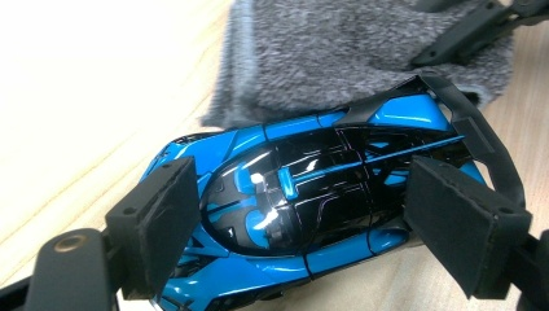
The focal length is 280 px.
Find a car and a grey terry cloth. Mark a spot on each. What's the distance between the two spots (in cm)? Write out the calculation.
Car: at (302, 178), depth: about 9.8 cm
Grey terry cloth: at (317, 53), depth: about 12.8 cm
Gap across the image: about 5.5 cm
Depth gap = 12.8 - 9.8 = 3.0 cm
Straight-line distance = sqrt(gap across the image^2 + depth gap^2) = sqrt(5.5^2 + 3.0^2) = 6.3 cm
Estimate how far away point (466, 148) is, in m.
0.114
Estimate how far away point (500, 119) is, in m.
0.159
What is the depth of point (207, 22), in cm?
17.5
